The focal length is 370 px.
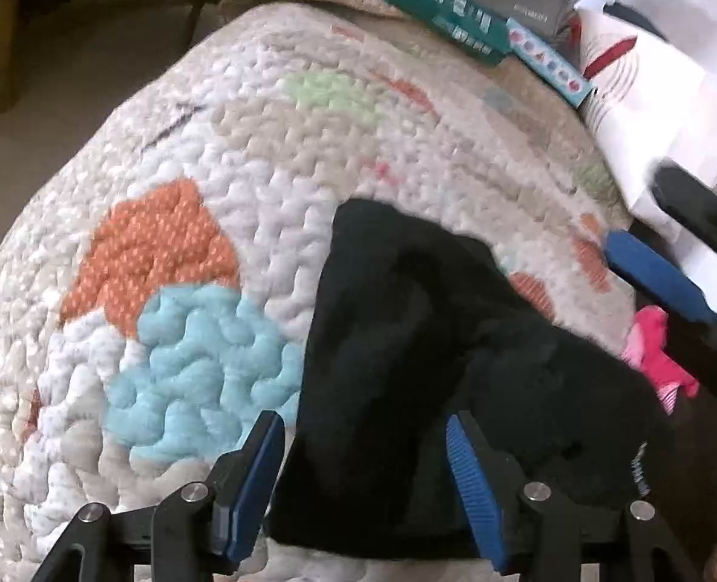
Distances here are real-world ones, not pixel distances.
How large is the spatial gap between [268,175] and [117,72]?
2.292ft

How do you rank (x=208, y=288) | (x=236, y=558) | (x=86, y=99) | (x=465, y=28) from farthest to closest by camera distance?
(x=86, y=99), (x=465, y=28), (x=208, y=288), (x=236, y=558)

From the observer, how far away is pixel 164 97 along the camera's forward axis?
22.1 cm

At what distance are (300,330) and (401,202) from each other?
5.40 inches

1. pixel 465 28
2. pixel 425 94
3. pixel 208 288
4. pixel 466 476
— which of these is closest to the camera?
pixel 466 476

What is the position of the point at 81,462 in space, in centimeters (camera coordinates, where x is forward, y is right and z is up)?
(9.9, -10.5, -6.1)

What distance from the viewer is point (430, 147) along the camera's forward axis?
0.329 metres

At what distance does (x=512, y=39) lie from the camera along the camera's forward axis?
0.520 metres

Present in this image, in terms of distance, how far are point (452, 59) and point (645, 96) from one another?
357 mm

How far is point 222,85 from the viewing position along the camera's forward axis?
23.7 cm

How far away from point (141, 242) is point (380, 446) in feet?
0.470

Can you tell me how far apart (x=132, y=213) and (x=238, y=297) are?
0.075 meters

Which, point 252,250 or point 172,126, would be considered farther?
point 172,126

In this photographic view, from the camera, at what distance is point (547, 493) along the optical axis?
2.63 inches

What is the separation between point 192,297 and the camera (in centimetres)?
15.5

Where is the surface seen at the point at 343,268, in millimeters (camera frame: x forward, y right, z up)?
(181, -7, 11)

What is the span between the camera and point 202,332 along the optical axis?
149mm

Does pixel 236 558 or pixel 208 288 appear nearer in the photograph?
pixel 236 558

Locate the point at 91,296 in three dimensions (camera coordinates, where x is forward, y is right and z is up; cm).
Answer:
(13.4, -11.9, 0.0)

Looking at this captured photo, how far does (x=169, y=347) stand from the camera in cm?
13.9

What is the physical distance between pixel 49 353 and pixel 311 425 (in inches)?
4.69

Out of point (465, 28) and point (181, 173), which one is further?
point (465, 28)

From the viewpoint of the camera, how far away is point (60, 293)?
0.427 feet
